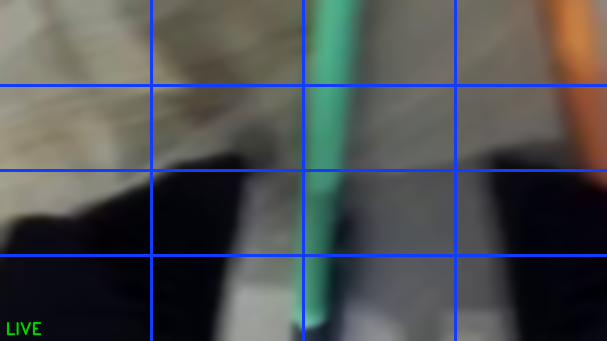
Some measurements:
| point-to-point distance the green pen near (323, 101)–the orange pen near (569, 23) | 0.063 m |
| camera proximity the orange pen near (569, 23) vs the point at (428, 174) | the orange pen near (569, 23) |
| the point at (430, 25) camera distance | 0.186 m |
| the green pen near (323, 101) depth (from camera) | 0.188 m |
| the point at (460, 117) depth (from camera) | 0.195 m |
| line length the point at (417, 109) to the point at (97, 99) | 0.086 m |
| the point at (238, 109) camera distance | 0.200 m |
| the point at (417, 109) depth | 0.195 m |
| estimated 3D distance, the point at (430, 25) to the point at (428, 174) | 0.042 m |
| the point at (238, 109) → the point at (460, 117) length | 0.059 m |
